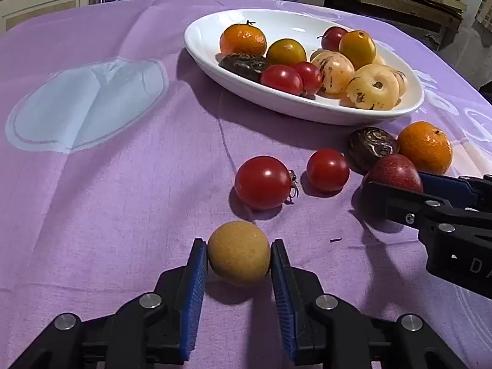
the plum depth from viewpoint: 14.8 cm
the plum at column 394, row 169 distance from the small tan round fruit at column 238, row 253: 10.3 cm
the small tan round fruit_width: 2.6 cm
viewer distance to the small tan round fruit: 11.0 cm
